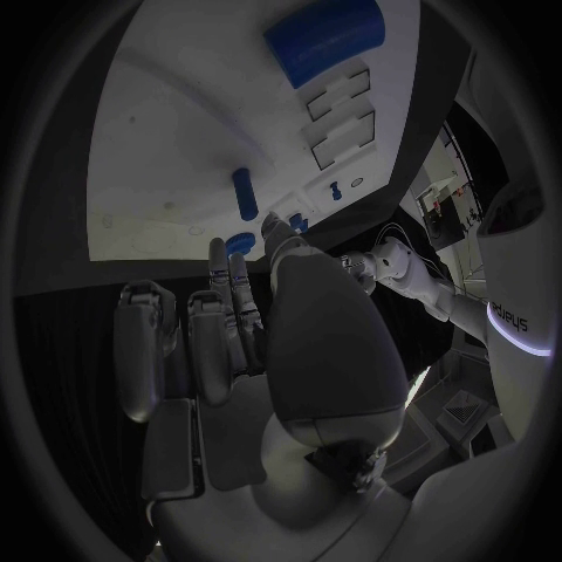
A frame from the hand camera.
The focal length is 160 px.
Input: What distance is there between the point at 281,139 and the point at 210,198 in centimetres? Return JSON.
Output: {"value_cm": 8.4}
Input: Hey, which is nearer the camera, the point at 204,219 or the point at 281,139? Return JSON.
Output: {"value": "point at 281,139"}
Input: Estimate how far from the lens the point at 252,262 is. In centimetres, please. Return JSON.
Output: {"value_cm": 49.4}
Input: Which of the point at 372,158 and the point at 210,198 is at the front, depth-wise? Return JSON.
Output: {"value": "point at 210,198"}
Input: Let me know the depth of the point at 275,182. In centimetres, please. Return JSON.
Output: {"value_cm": 18.0}
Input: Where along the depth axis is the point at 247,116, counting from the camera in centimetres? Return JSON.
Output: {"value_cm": 9.4}
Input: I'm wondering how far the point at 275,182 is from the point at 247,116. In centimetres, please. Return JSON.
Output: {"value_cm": 8.8}
